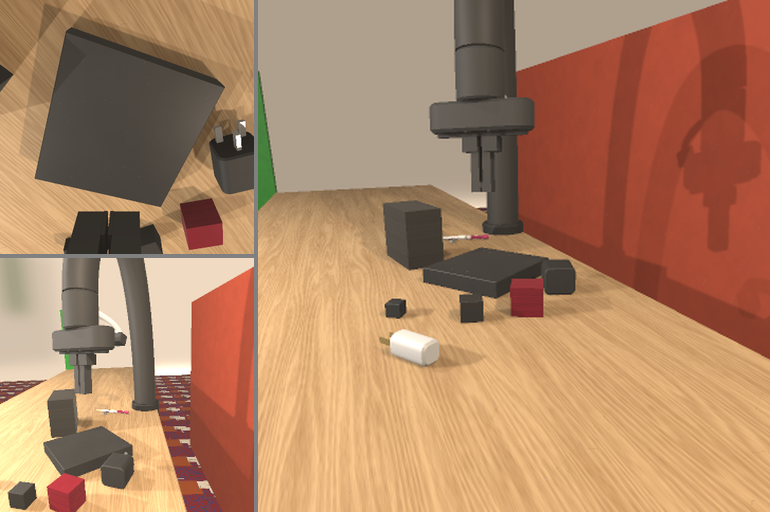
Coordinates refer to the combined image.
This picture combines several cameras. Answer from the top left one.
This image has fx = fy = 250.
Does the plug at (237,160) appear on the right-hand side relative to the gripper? Yes.
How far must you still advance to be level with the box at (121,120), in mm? Approximately 102mm.
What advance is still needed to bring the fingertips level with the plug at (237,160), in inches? The plug at (237,160) is 3.7in ahead.
